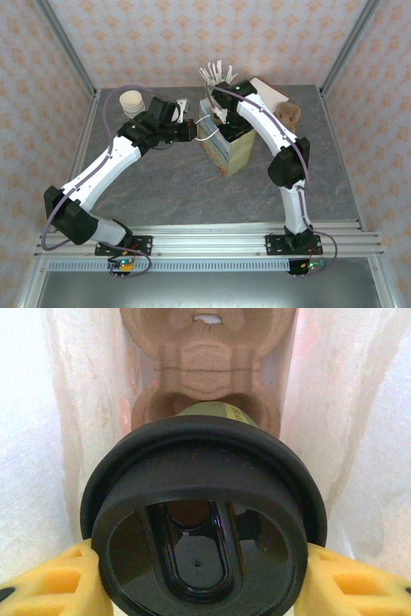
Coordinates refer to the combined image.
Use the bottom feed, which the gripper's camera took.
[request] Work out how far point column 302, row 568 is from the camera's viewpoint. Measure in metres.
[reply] It's 0.076 m away.
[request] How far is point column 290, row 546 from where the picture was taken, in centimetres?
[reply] Point column 290, row 546 sits about 7.3 cm away.
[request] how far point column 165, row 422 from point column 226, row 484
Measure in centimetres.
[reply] They're about 2.9 cm apart.
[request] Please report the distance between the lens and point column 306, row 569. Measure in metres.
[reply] Around 0.076 m.
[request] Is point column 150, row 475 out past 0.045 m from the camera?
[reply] yes
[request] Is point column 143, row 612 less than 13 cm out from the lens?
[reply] yes
